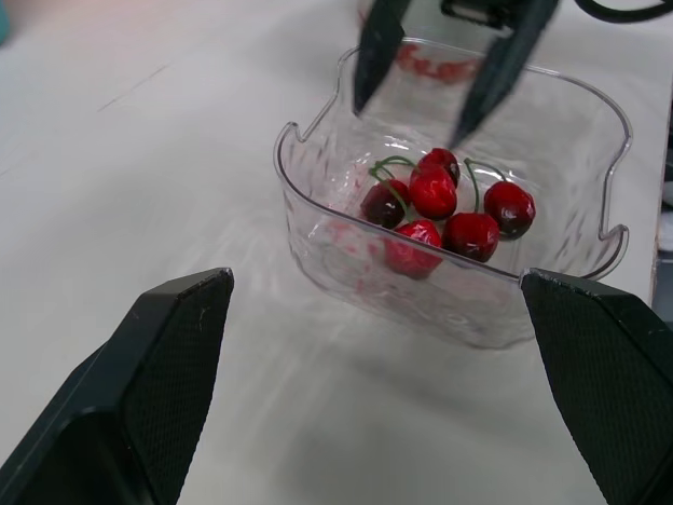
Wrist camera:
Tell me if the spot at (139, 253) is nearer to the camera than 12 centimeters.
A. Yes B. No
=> B
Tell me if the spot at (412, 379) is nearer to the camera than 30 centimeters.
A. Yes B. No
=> A
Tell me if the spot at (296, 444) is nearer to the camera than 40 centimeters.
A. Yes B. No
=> A
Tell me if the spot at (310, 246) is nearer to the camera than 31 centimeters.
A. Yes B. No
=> A
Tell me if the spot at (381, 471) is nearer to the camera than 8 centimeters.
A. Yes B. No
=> B
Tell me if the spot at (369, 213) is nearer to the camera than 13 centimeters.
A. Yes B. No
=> B
